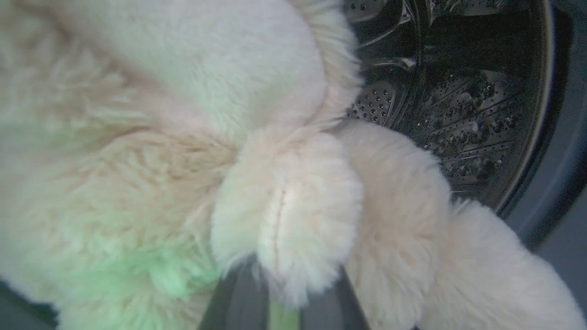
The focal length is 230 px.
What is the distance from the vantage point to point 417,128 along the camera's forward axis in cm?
39.3

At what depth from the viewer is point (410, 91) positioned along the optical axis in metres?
0.41

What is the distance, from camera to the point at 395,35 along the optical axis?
37.1 centimetres

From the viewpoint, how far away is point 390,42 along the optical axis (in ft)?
1.23
